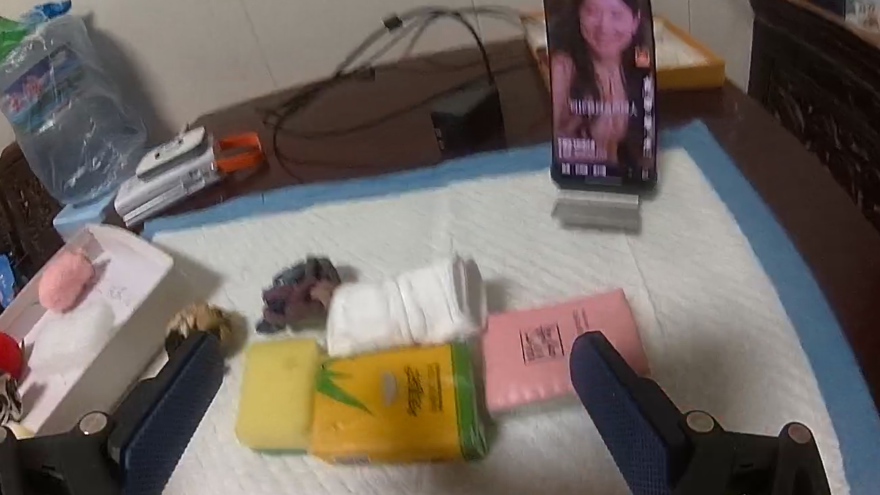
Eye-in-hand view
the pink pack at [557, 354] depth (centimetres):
15.9
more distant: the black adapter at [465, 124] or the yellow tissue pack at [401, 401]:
black adapter
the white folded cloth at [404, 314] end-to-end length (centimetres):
7.9
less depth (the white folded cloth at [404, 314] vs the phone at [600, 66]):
white folded cloth
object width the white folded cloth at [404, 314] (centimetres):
3.4
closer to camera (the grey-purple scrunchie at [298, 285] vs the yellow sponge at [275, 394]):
yellow sponge
